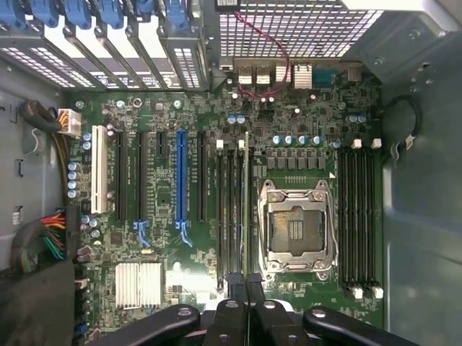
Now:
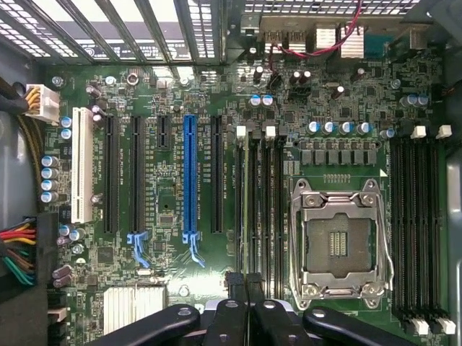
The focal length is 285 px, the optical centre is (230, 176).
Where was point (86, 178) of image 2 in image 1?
[102, 179]
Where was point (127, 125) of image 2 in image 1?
[133, 139]
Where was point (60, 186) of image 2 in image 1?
[81, 185]
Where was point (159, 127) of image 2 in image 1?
[157, 140]
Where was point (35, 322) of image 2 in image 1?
[67, 285]
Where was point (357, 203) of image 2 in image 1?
[310, 199]
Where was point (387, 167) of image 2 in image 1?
[335, 171]
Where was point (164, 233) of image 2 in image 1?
[161, 222]
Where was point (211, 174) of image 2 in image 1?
[197, 176]
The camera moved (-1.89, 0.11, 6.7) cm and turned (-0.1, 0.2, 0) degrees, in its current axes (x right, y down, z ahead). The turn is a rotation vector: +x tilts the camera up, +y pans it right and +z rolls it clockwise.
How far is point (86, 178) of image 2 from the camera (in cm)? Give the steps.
In image 1: (102, 179)
Lens distortion: small
Without the rotation = (102, 179) rotated by (0.1, -0.2, 0) degrees = (101, 179)
Disparity in x = 101 - 86 = 15 px
Pixels from centre = 101 - 230 = -129 px
Depth = (focal length × move right - pixels from centre × move ahead) / disparity = (285 × (-1.89) - (-129) × 6.7) / 15 = (-538.65 - (-864.3)) / 15 = 325.65 / 15 = 21.7 cm
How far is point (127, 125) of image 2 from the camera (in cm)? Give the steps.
In image 1: (133, 139)
Lens distortion: small
Without the rotation = (133, 139) rotated by (0.1, -0.2, 0) degrees = (132, 138)
Disparity in y = 138 - 125 = 13 px
Pixels from centre = 138 - 176 = -38 px
Depth = (focal length × move down - pixels from centre × move ahead) / disparity = (285 × 0.11 - (-38) × 6.7) / 13 = (31.35 - (-254.6)) / 13 = 285.95 / 13 = 22.0 cm
